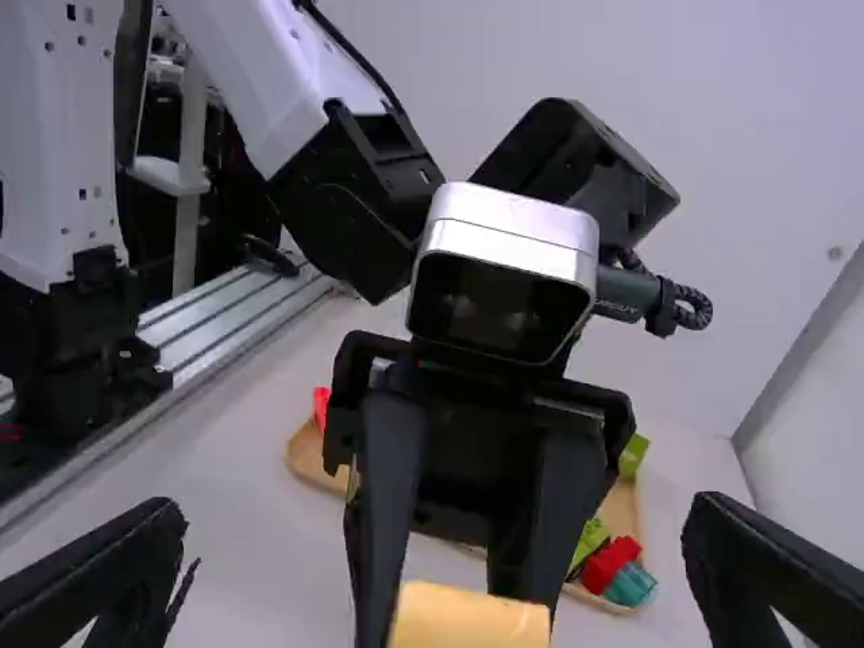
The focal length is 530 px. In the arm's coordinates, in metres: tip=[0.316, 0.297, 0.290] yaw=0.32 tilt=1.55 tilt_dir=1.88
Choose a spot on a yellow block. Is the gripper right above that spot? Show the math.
Yellow block: pixel (436, 614)
Spot straight below the gripper: (402, 612)
Offset right in the picture ≈ 0.008 m
Offset up in the picture ≈ 0.002 m
Picture right, in the arm's axes = (cos(yaw), sin(yaw)) = (cos(0.32), sin(0.32)) = (0.949, 0.315)
Picture up, in the arm's axes = (-sin(yaw), cos(yaw)) = (-0.315, 0.949)
Move = offset right × picture right + offset up × picture up = 0.008 × (0.949, 0.315) + 0.002 × (-0.315, 0.949) = (0.007, 0.004) m
Target = tip + move = (0.316, 0.297) + (0.007, 0.004) = (0.323, 0.301) m
Length of the move = √(0.007² + 0.004²) = 0.008 m
Lined up (within 0.02 m)? 0.008 < 0.02, so yes
